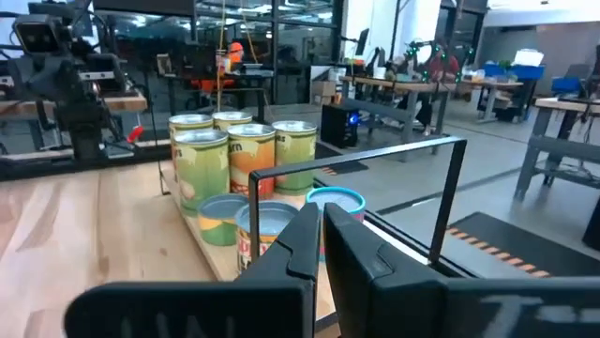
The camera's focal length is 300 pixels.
How far does pixel (393,65) lie from the point of view of this shot?
A. 1.93 m B. 3.75 m
B.
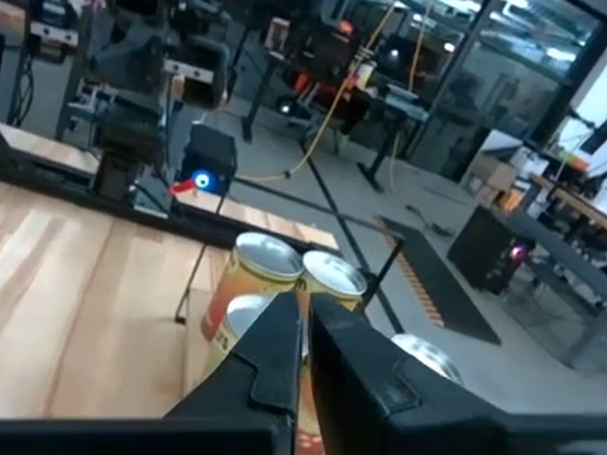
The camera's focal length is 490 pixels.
How far does pixel (104,268) lie from the point of view of this shot?
A. 0.56 m B. 0.39 m
A.
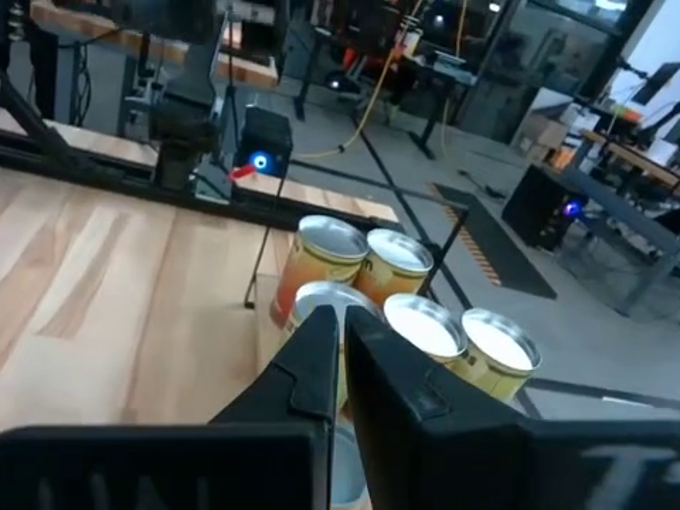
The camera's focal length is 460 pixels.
How far does pixel (412,397) lie from the point of view of this shot?
A. 0.13 m B. 0.07 m C. 0.25 m D. 0.48 m
B.
